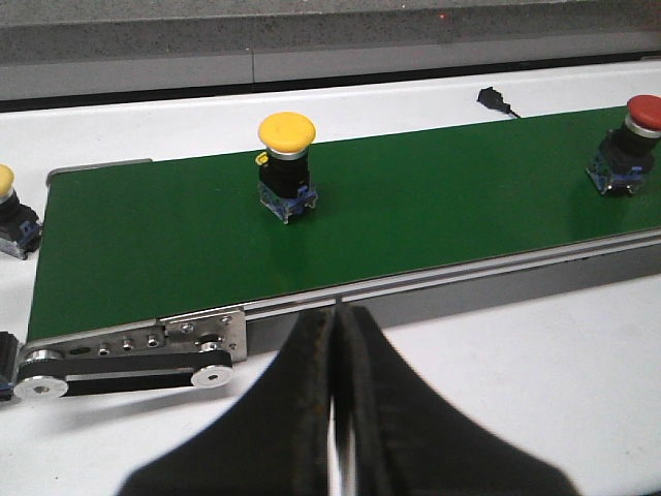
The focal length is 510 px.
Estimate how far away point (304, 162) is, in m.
0.336
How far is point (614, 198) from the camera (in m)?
0.410
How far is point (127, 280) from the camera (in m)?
0.335
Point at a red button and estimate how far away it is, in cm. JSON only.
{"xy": [643, 105], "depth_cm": 36.9}
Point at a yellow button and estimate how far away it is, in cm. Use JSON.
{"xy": [285, 131], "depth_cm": 31.8}
